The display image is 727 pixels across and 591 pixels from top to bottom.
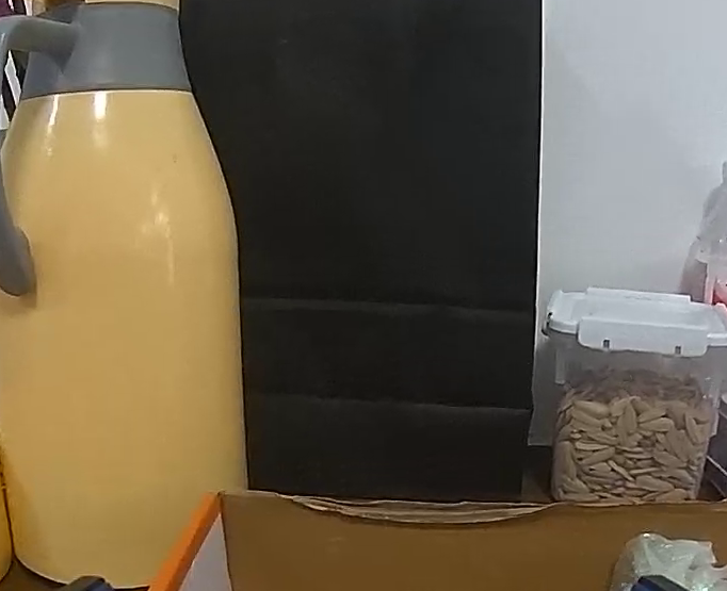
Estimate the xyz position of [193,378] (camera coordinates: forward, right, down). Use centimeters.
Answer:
(39.3, -8.6, 4.1)

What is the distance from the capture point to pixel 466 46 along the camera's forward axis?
0.461 m

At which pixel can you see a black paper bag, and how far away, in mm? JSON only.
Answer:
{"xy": [390, 230], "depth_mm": 488}

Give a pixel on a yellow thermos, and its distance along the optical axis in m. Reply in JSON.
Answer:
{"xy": [113, 315], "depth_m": 0.364}

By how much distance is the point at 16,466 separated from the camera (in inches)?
14.92

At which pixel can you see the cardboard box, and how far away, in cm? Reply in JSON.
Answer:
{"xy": [273, 528], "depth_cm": 34.0}

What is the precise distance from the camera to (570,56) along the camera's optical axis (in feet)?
1.853

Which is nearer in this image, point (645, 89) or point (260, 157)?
point (260, 157)

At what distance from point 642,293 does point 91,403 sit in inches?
15.04

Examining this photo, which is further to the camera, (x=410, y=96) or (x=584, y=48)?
(x=584, y=48)

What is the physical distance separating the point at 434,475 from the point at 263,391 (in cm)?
12.4

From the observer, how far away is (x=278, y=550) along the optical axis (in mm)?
341

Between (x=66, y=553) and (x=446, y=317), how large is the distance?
262 mm

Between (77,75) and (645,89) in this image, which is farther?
(645,89)

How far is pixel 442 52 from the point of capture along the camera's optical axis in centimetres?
46.5

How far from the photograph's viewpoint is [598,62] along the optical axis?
56.3cm

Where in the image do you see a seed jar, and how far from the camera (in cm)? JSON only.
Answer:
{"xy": [635, 411], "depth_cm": 46.6}

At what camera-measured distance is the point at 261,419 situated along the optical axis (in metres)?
0.516

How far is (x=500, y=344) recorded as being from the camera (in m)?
0.486

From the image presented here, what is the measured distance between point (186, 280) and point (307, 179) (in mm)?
137

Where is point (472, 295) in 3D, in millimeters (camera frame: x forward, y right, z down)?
(484, 66, 0)
